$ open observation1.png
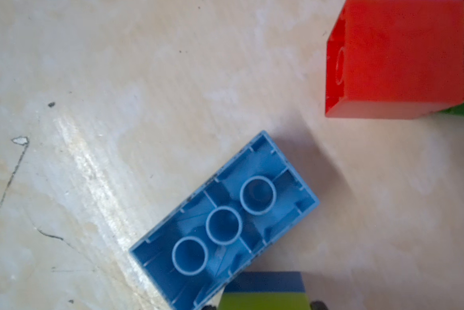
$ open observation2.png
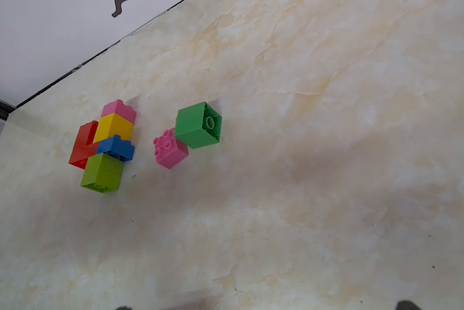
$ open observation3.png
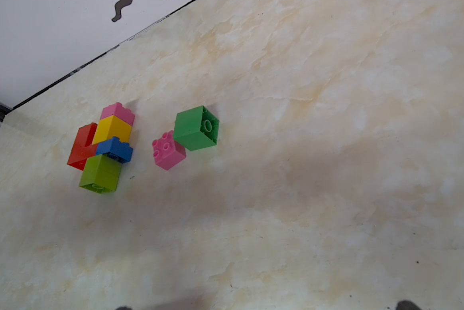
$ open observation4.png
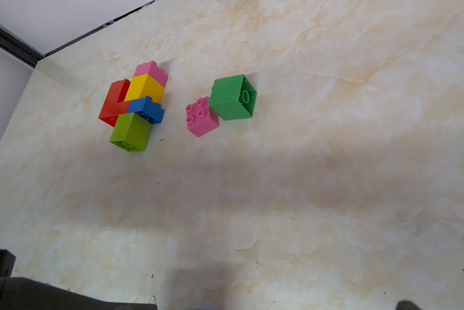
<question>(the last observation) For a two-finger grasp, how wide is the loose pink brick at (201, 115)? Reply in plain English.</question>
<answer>The loose pink brick at (201, 115) is approximately 0.034 m in width.</answer>
